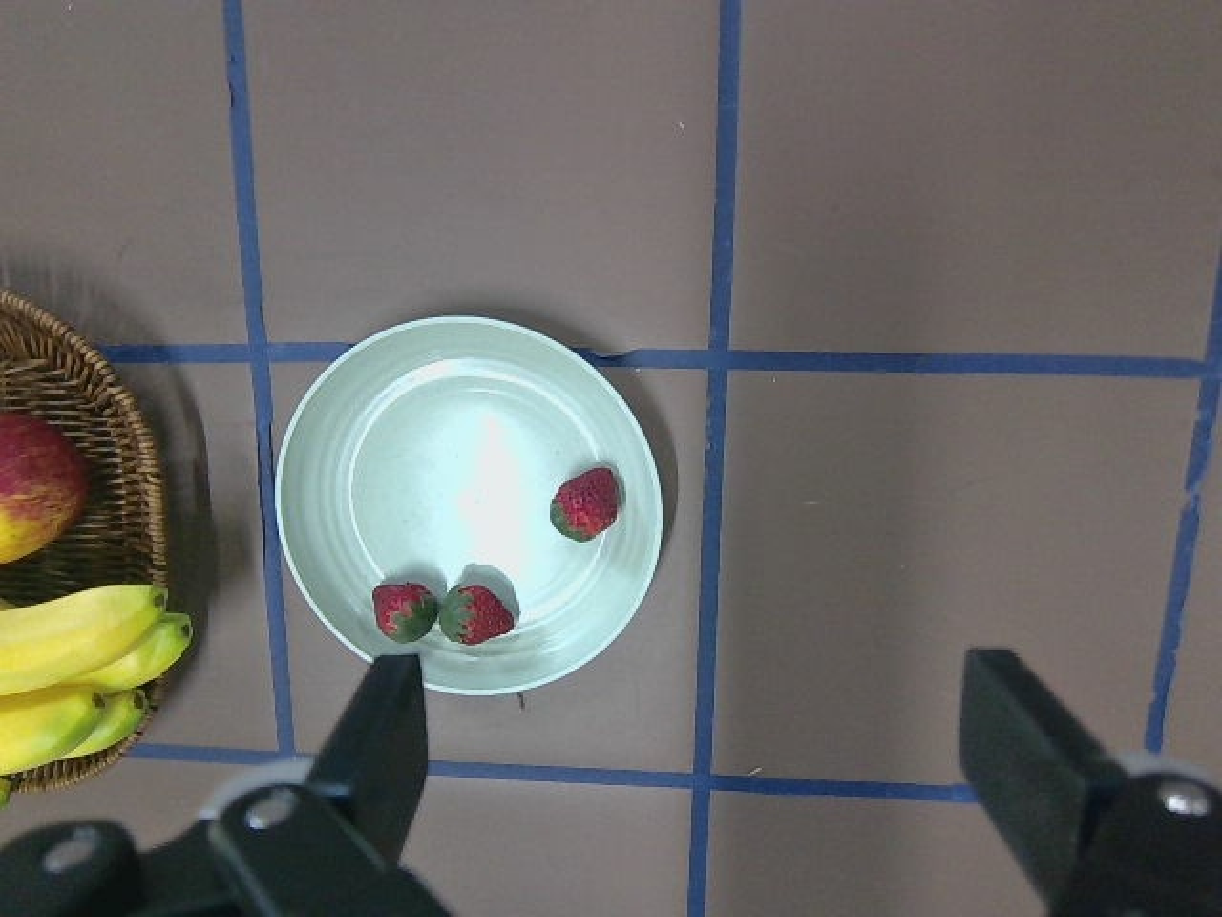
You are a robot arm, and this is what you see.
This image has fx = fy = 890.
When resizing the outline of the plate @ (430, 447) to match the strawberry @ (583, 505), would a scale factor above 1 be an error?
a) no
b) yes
b)
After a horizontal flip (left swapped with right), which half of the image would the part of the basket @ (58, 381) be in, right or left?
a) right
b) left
a)
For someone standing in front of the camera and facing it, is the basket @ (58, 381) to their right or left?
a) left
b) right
b)
